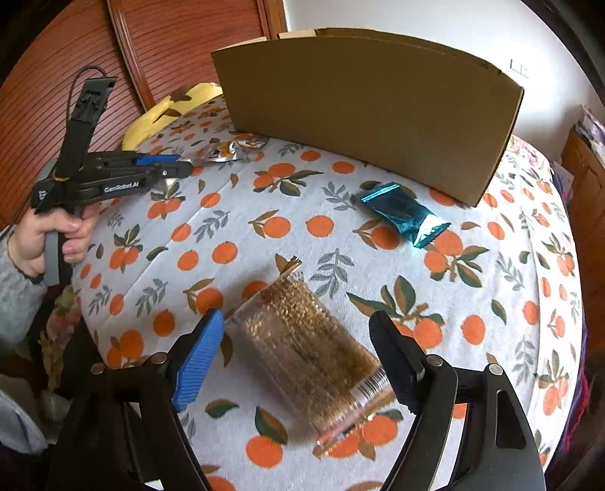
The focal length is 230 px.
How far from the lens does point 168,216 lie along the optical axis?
0.661ft

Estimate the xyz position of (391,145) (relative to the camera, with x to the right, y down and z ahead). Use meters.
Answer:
(0.082, -0.090, 0.175)

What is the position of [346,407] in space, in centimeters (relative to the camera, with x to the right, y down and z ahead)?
(2.3, 7.1, 8.6)

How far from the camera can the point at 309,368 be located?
10.0 cm

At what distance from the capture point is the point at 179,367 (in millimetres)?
67

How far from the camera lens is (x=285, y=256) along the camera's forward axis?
16.1 centimetres

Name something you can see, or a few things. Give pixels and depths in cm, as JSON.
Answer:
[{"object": "white cloth", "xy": [265, 211], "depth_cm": 18.7}, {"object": "box", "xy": [363, 109], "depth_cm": 16.2}, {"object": "blurred pack", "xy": [310, 355], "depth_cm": 10.3}]

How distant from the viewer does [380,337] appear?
0.091m

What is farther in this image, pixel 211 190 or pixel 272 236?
pixel 211 190

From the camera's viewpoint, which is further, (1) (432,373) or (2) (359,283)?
(2) (359,283)

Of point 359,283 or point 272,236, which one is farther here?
point 272,236

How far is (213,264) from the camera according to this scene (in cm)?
16.4

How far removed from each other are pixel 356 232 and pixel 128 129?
2.346 ft

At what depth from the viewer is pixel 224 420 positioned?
4.04 inches

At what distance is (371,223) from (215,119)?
1.030 feet

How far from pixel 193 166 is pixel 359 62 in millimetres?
201

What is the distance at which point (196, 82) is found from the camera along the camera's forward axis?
0.667 meters

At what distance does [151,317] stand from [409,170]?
245 mm
